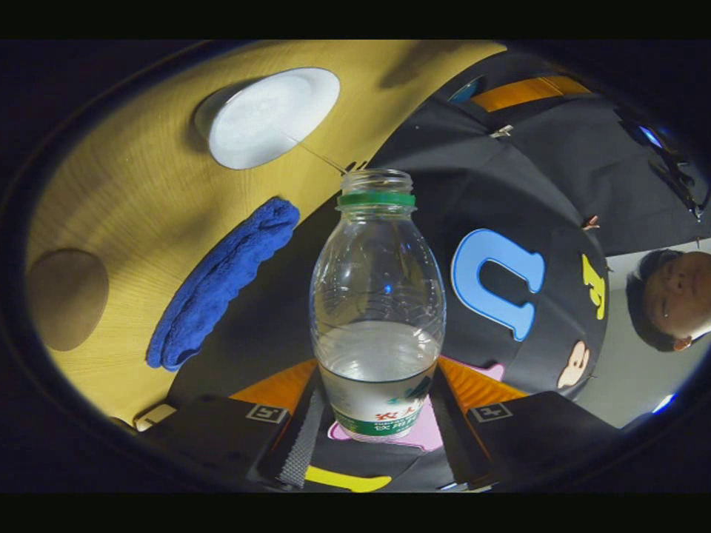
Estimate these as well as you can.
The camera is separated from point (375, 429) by 10.4 cm.
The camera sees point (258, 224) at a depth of 25.3 cm.
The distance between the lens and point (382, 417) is 10.0 cm.
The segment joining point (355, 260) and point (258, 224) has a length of 20.3 cm.
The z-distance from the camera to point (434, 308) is 9.6 cm.
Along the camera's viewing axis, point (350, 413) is 10.6 cm out.
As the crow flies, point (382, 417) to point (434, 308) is 7.4 cm.
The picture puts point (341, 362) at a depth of 9.6 cm.
